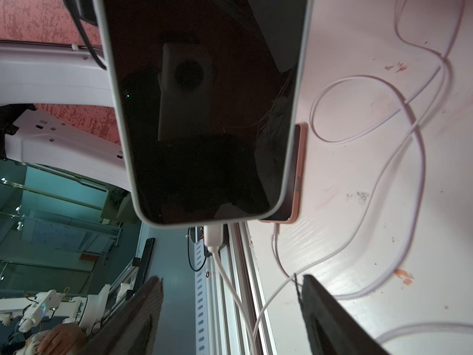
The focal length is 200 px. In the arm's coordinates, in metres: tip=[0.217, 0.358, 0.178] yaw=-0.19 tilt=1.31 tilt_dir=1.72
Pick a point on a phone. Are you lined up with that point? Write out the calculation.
Phone: pixel (286, 216)
Going straight down, the gripper lands at: (372, 317)
Gap right in the picture: about -0.059 m
Gap up in the picture: about 0.111 m
Picture right, in the arm's axes = (cos(yaw), sin(yaw)) = (cos(-0.19), sin(-0.19)) = (0.982, -0.189)
Picture up, in the arm's axes = (-sin(yaw), cos(yaw)) = (0.189, 0.982)
Move = gap right * picture right + gap up * picture up = -0.059 * (0.982, -0.189) + 0.111 * (0.189, 0.982) = (-0.037, 0.120) m
Goal = tip + move = (0.217, 0.358) + (-0.037, 0.120) = (0.180, 0.478) m
Length of the move = sqrt((-0.037)^2 + 0.120^2) = 0.126 m
Lined up (within 0.02 m)? 0.126 >= 0.02, so no
